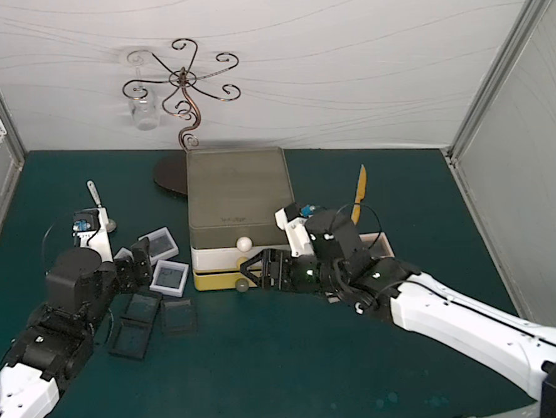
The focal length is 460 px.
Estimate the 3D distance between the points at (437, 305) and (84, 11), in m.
0.85
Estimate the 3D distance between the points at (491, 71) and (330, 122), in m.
0.38
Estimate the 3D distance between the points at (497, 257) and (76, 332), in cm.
97.7
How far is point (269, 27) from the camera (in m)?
1.00
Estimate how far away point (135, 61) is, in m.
0.94
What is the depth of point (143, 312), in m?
0.94
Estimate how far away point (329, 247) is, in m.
0.64
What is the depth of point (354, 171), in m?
1.20
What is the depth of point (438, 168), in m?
1.22
